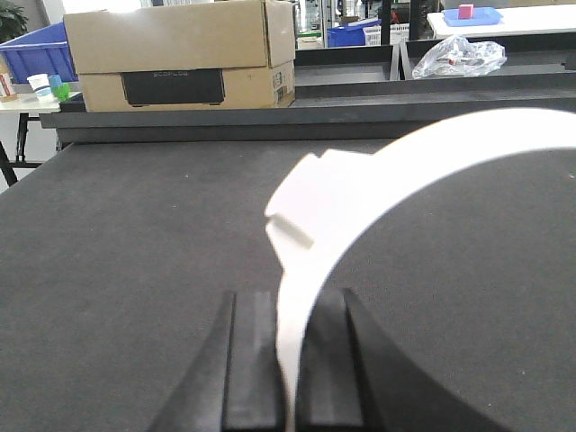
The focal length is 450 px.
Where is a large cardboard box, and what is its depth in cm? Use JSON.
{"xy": [220, 54], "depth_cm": 97.6}
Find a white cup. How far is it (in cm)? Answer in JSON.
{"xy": [39, 81], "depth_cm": 157.5}
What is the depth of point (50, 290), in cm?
63.5
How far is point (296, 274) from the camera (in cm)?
9.3
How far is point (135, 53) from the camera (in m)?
1.012
